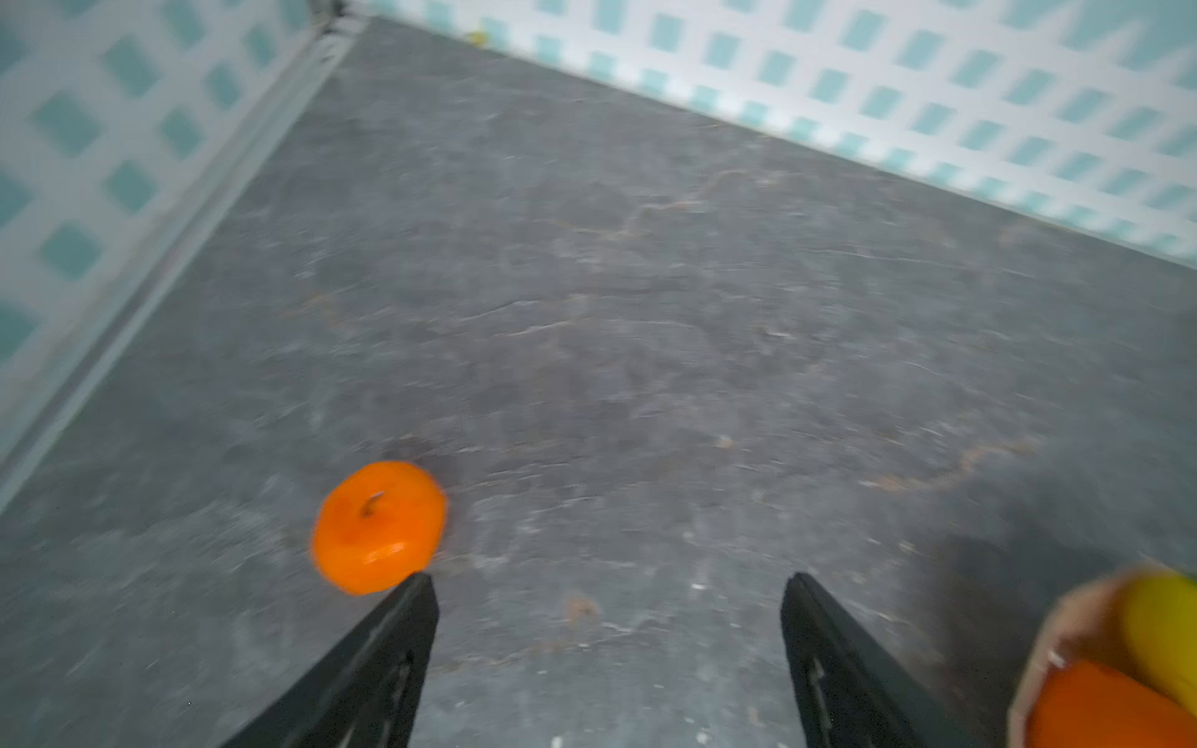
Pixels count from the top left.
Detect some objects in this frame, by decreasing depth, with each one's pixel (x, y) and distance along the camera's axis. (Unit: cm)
- cardboard bowl: [1083, 623], 24.4 cm
- orange fruit: [383, 525], 20.5 cm

